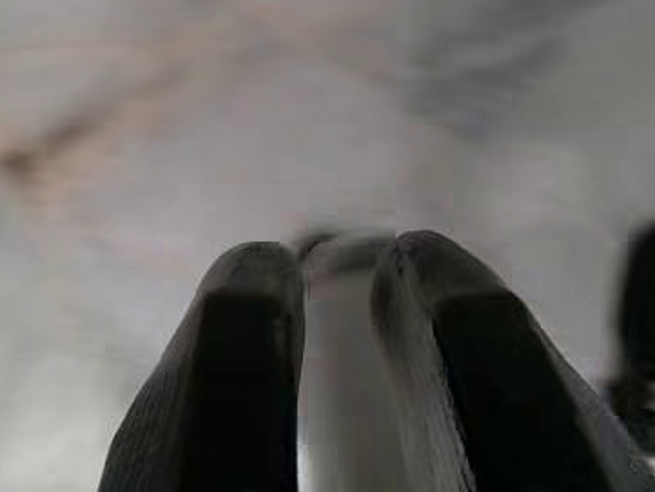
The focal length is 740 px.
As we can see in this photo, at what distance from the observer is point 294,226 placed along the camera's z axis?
0.630 m

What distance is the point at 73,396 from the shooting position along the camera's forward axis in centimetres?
64.8

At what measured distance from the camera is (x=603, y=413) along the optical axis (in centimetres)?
6.7

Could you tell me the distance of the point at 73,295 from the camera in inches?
25.12

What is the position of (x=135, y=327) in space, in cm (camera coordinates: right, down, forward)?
(-16.9, 7.1, 63.9)

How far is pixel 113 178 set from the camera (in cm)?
62.9

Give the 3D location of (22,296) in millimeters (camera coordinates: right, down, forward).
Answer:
(-272, 45, 641)

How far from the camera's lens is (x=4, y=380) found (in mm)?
649

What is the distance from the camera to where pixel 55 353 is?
644mm

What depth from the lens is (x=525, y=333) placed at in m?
0.071

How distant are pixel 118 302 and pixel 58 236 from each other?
0.078 m

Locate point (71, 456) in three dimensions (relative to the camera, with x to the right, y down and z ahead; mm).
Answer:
(-230, 188, 655)

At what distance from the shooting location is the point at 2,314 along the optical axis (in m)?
0.644
